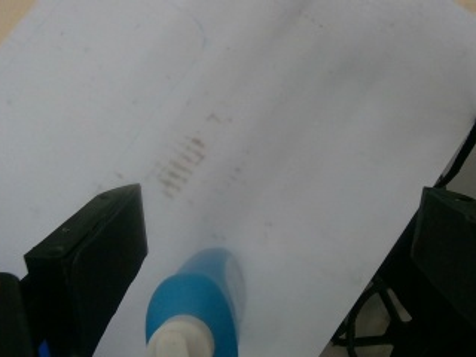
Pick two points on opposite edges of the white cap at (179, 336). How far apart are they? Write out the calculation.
Physical span ≈ 2.9 cm
Endpoints: (152, 336), (211, 336)
Span in pixels = 211 − 152 = 59 px
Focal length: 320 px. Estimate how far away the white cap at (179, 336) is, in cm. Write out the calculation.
Distance = focal length × physical span / span in pixels = 320 × 2.9 / 59 = 15.7 cm
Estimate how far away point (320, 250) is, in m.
0.347
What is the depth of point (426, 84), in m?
0.364
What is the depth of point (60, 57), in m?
0.377
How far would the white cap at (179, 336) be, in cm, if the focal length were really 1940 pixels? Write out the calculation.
Distance = focal length × physical span / span in pixels = 1940 × 2.9 / 59 = 95.4 cm
